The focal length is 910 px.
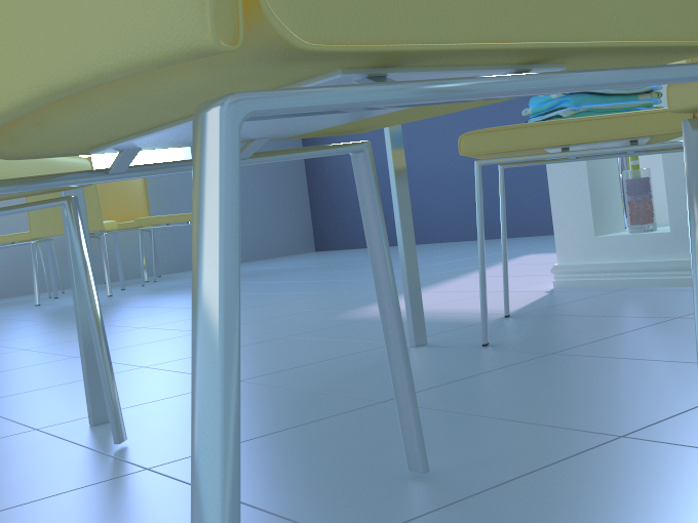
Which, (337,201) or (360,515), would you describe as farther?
(337,201)

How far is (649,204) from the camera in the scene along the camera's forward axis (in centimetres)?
223

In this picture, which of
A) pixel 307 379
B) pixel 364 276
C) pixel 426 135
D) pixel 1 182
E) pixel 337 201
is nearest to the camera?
pixel 1 182

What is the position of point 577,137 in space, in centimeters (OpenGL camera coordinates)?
(39, 21, -154)

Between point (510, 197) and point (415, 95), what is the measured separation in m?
5.15

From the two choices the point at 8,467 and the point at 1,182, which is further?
the point at 8,467

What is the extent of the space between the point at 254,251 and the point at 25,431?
5446mm

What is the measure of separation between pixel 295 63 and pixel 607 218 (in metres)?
2.08

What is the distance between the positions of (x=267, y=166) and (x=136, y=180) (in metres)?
1.25

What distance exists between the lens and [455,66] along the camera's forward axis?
479 mm

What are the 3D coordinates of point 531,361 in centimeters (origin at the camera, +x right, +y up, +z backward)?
(28, -16, -143)

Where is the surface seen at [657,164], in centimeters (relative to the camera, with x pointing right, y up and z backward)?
(86, 27, -256)

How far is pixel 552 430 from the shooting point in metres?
1.01

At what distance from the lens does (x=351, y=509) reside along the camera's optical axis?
0.82 metres

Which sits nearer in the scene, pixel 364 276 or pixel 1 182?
pixel 1 182

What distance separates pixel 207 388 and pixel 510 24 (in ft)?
0.76

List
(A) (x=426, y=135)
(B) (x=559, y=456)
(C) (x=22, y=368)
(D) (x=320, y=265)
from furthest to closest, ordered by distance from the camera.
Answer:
(A) (x=426, y=135) > (D) (x=320, y=265) > (C) (x=22, y=368) > (B) (x=559, y=456)

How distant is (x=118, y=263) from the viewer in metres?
4.91

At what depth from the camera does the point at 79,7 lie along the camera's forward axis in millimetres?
391

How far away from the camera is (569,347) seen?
1.51 metres

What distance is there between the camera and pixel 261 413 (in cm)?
128

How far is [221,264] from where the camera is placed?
1.11ft

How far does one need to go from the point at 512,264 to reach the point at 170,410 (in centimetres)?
226
